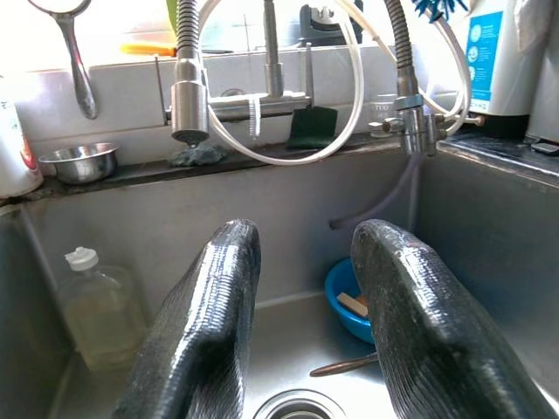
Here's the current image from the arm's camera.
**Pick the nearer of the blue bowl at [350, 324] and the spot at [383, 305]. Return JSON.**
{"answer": "spot at [383, 305]"}

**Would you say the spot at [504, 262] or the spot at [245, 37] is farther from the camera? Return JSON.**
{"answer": "spot at [245, 37]"}

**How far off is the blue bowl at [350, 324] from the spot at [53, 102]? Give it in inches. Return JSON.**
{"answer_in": 18}

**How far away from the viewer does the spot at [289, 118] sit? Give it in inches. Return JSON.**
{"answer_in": 19}

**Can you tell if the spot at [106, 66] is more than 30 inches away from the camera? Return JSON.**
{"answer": false}

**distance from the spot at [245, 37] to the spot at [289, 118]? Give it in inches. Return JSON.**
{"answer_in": 5}

